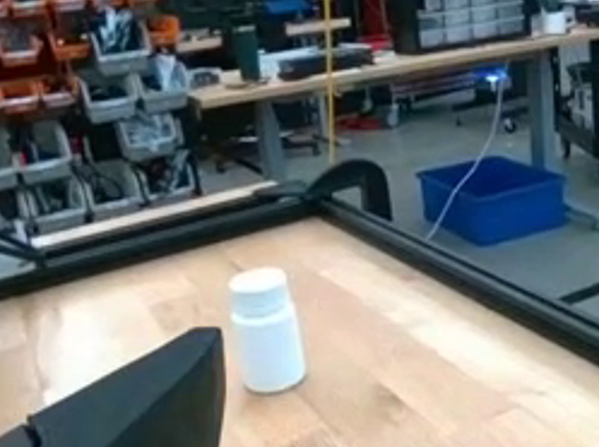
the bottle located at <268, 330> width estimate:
4 centimeters
